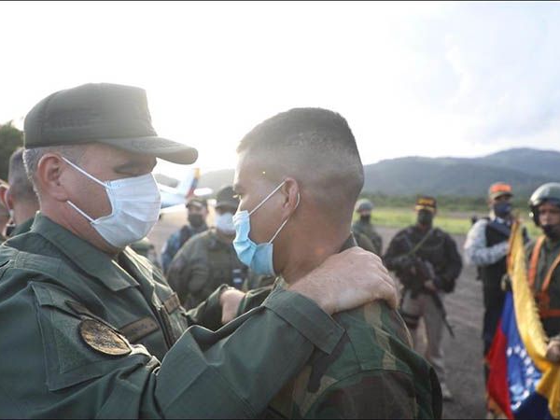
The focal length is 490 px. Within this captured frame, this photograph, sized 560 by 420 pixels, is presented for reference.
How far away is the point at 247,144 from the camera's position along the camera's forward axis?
2074mm

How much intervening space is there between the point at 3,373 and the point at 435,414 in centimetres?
150

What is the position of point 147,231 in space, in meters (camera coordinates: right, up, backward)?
(-0.69, -0.11, -2.61)

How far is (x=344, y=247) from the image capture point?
2016 millimetres

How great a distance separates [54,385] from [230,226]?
4698 millimetres

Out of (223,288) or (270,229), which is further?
(223,288)

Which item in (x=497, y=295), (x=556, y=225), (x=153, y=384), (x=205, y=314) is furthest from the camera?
(x=497, y=295)

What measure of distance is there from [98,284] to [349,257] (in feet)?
3.89

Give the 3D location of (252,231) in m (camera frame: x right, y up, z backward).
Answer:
(-0.12, -0.09, -2.11)

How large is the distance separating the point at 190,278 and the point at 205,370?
482 cm

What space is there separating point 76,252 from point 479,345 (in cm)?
826

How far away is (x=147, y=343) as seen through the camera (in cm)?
225

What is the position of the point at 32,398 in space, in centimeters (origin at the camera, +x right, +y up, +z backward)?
(-79, -60, -160)

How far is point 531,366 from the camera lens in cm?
493

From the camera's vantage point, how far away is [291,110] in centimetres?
203

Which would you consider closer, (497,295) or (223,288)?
(223,288)

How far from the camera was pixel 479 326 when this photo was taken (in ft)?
33.1

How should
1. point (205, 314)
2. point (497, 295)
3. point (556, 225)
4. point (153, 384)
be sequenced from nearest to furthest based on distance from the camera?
1. point (153, 384)
2. point (205, 314)
3. point (556, 225)
4. point (497, 295)

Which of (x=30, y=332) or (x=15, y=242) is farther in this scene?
(x=15, y=242)

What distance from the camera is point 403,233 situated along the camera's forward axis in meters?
8.09

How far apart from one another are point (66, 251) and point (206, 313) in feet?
2.93

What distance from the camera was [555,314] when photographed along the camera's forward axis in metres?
5.17

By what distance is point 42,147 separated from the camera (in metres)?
2.39
